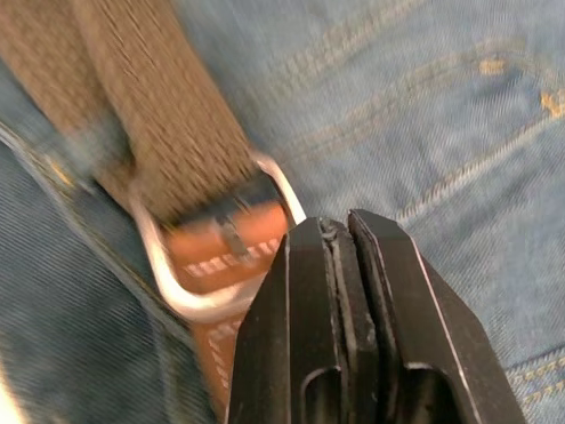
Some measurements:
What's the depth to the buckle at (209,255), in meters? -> 0.113 meters
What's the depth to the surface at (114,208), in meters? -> 0.134 meters
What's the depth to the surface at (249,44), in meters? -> 0.172 meters
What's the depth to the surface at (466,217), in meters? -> 0.151 meters
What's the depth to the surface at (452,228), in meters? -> 0.149 meters
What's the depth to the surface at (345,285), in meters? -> 0.070 meters
